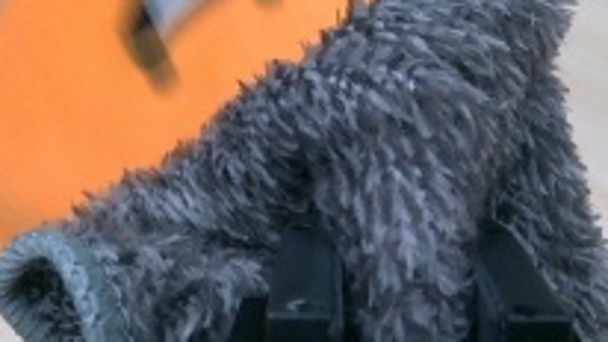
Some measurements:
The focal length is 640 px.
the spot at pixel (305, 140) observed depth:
8.9 centimeters
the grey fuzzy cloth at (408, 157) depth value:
8.4 centimeters
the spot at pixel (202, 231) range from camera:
9.6 centimeters
